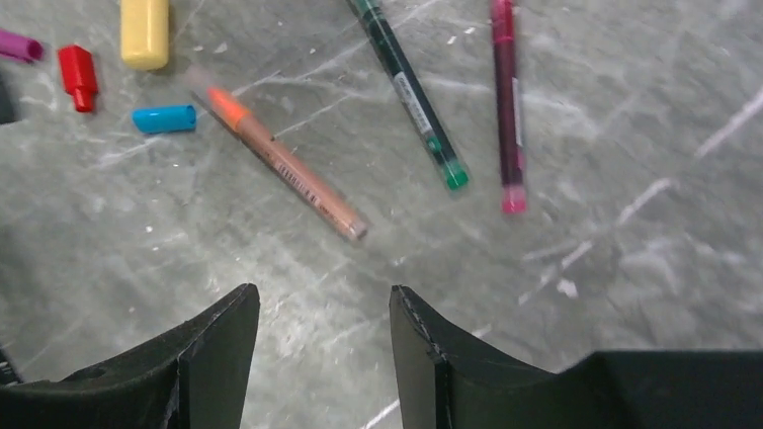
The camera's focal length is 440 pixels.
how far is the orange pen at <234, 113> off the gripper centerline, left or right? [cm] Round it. Roughly 5 cm to the left for the orange pen at <234, 113>.
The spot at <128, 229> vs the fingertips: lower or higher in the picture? The spot at <128, 229> is higher in the picture.
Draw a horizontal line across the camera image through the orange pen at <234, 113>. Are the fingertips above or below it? The fingertips appear below the orange pen at <234, 113> in the camera image.
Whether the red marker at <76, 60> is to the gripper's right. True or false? false
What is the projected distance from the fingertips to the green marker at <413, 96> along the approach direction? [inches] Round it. 4 in ahead.
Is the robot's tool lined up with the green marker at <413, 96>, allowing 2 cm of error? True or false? false
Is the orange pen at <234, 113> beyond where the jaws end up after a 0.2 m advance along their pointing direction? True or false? false
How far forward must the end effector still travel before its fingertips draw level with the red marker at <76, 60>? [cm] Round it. Approx. 14 cm.
